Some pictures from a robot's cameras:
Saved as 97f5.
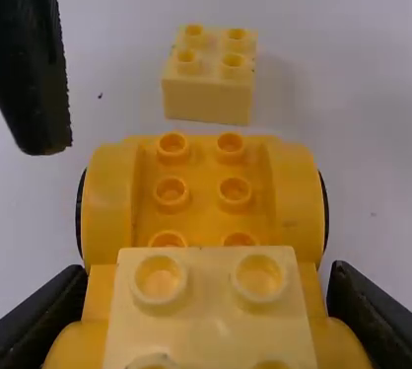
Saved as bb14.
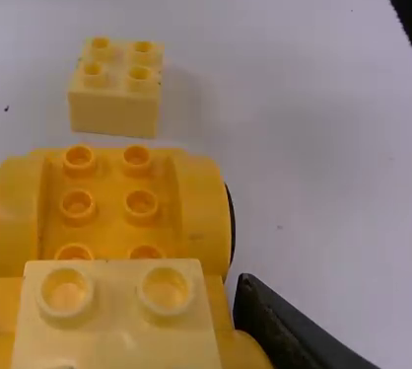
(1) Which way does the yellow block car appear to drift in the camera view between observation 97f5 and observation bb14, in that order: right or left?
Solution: left
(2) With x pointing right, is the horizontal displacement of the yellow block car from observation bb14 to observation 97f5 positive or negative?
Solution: positive
